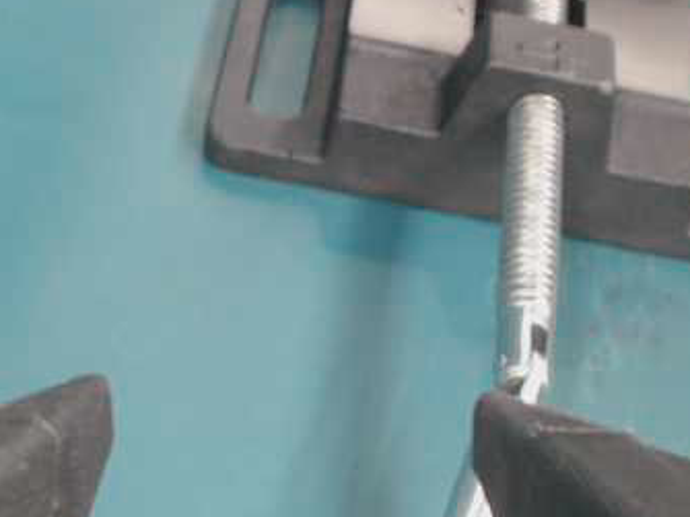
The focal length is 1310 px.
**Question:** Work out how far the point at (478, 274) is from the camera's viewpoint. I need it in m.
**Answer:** about 0.354 metres

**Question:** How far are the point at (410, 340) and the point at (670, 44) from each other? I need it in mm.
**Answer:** about 120 millimetres

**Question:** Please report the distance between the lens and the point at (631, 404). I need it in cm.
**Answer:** about 33.7 centimetres

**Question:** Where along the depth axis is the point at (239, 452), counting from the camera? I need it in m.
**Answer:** about 0.307 metres

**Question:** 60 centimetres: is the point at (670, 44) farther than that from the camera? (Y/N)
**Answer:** N

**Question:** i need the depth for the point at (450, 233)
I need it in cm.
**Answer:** about 36.2 centimetres

